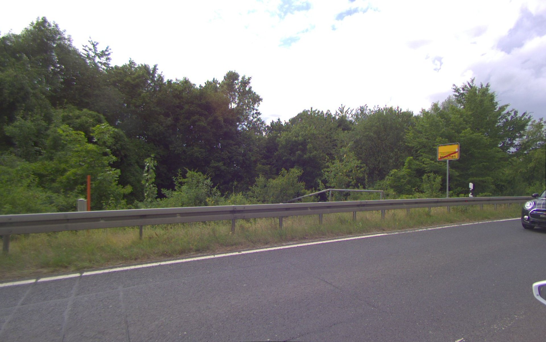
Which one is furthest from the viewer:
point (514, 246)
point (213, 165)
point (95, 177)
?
point (213, 165)

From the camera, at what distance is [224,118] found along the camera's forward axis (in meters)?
28.1

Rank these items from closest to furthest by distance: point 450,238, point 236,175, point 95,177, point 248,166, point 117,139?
point 450,238
point 95,177
point 117,139
point 248,166
point 236,175

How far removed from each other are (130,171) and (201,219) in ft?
59.6

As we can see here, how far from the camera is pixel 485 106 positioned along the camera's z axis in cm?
1890

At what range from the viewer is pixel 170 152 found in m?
24.4

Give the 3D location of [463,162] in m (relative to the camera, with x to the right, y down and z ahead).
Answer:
(12.34, -0.67, 18.34)

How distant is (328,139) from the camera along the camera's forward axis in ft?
113

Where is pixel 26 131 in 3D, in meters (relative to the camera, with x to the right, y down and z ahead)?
(-9.79, -1.57, 11.05)

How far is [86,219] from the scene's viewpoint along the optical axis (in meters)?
4.91

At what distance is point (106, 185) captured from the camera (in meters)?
9.77

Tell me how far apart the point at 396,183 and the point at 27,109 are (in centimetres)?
2439

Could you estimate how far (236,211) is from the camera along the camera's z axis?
20.8 feet

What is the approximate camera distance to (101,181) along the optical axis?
32.0ft

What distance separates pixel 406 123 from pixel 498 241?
1927 centimetres

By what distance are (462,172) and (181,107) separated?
2329 centimetres

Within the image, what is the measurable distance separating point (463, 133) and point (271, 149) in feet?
62.0

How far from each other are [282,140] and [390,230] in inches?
823

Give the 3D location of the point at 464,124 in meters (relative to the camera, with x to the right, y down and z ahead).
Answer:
(11.74, -2.92, 17.39)

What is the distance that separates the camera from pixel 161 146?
24626 millimetres

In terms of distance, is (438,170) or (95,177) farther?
(438,170)

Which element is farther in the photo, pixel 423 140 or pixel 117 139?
pixel 117 139
